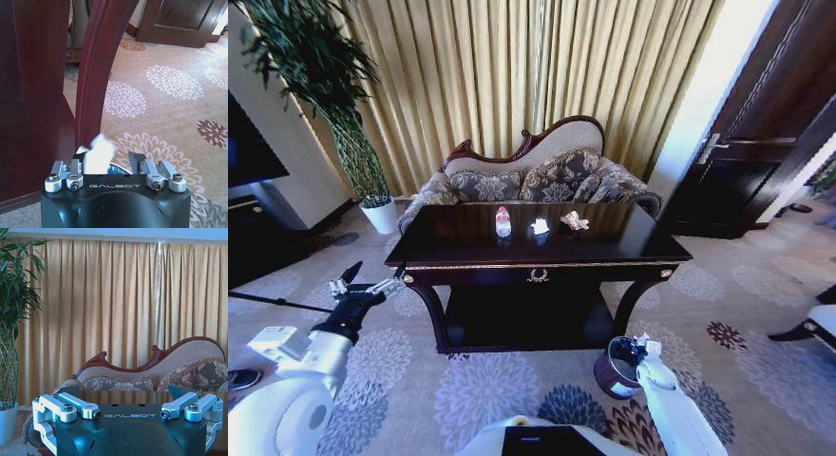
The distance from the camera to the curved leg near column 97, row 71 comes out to 40.9cm.
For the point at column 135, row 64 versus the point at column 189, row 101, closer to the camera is the point at column 189, row 101.
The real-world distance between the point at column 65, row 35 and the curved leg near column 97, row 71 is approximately 36.8cm.
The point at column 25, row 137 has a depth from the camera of 65.9cm.
